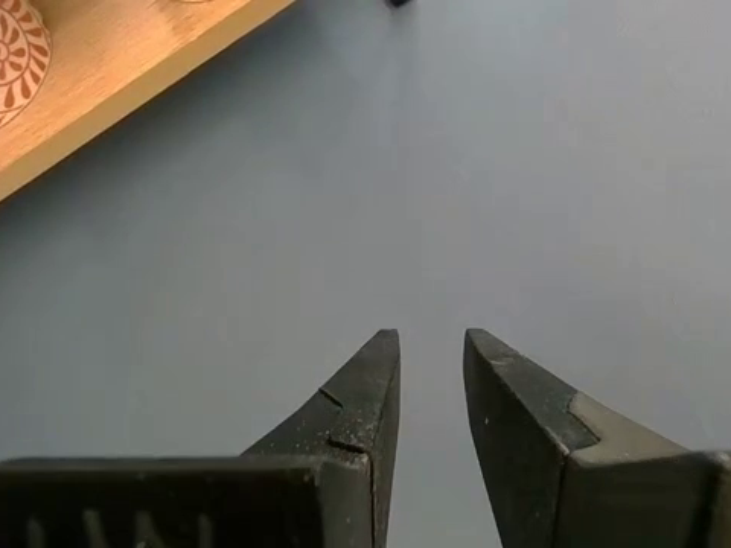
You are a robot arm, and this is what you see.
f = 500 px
<question>Is the spot at pixel (x=19, y=334) nearer the camera than the spot at pixel (x=58, y=149) is?
A. Yes
B. No</question>
<answer>B</answer>
<question>what's the real distance the spot at pixel (x=436, y=395) to the spot at pixel (x=471, y=455)
A. 6.2 cm
B. 3.9 cm
C. 2.5 cm</question>
<answer>C</answer>
<question>So how far away from us is the spot at pixel (x=293, y=318) in this picture?
A. 20.0 cm
B. 9.7 cm</question>
<answer>A</answer>
<question>How much is the distance from the spot at pixel (x=58, y=149) to the spot at pixel (x=19, y=334)?
A. 8.9 cm
B. 19.1 cm</question>
<answer>A</answer>
<question>Camera-to-spot at pixel (x=436, y=395) range?
A. 18.2 cm
B. 27.2 cm</question>
<answer>A</answer>
<question>The spot at pixel (x=239, y=117) and the spot at pixel (x=471, y=455): which one is nearer to the camera?
A. the spot at pixel (x=239, y=117)
B. the spot at pixel (x=471, y=455)</question>
<answer>B</answer>
<question>I'd like to know the distance between the spot at pixel (x=239, y=117) and the spot at pixel (x=495, y=95).
A. 11.2 cm
B. 5.6 cm
C. 44.7 cm
D. 22.4 cm</question>
<answer>A</answer>
<question>For this image, determine the depth of the spot at pixel (x=495, y=95).
A. 58.7 cm
B. 34.2 cm
C. 19.9 cm</question>
<answer>C</answer>
